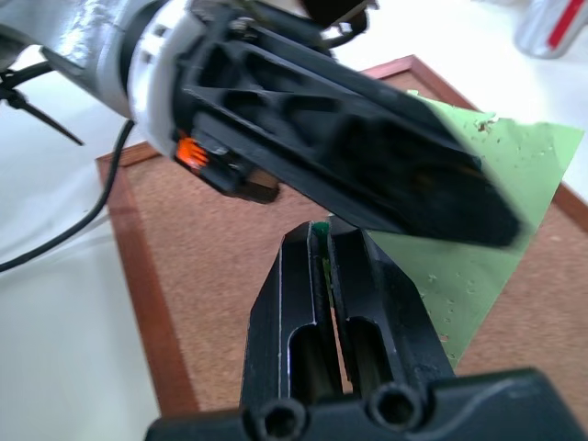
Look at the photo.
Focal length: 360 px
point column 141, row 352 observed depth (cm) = 20.3
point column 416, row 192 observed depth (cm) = 8.2
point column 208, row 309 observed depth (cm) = 21.3
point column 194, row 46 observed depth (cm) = 10.8
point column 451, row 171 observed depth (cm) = 8.0
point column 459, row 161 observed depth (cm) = 7.8
